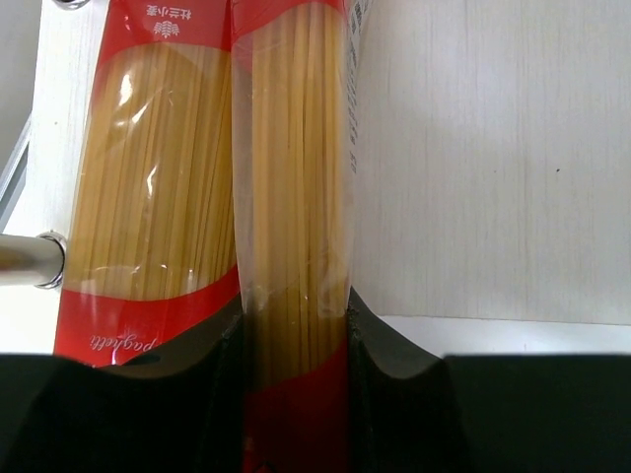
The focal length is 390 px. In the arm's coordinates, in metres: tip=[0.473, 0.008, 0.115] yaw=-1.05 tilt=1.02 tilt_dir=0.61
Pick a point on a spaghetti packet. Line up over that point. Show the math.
Spaghetti packet: pixel (291, 197)
Going straight down, the gripper lands at: (299, 283)
Error right in the image ≈ 0.006 m (measured in the arm's xy plane; from this camera angle, the point appears left of the landing spot)
Error up in the image ≈ 0.022 m
Image right, in the arm's axes = (cos(yaw), sin(yaw)) = (cos(-1.05), sin(-1.05)) = (0.498, -0.867)
Image up, in the arm's axes = (-sin(yaw), cos(yaw)) = (0.867, 0.498)
Move = error right × image right + error up × image up = 0.006 × (0.498, -0.867) + 0.022 × (0.867, 0.498) = (0.022, 0.006) m
New position = tip + move = (0.473, 0.008) + (0.022, 0.006) = (0.495, 0.014) m
Distance to move = √(0.022² + 0.006²) = 0.023 m
Already lined up (within 0.02 m)? 0.023 ≥ 0.02, so no
